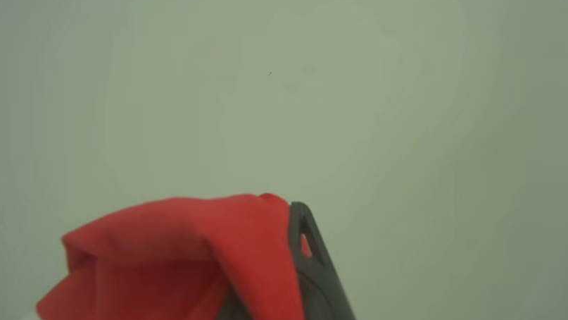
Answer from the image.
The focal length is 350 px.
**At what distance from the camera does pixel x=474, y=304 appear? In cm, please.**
I'd say 66.5 centimeters.

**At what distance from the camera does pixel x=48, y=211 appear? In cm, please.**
I'd say 48.1 centimeters.

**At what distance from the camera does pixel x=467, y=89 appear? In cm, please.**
I'd say 59.2 centimeters.

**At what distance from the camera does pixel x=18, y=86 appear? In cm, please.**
I'd say 46.2 centimeters.

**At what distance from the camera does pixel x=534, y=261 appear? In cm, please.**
I'd say 65.7 centimeters.

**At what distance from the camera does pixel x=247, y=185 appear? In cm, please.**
I'd say 54.2 centimeters.

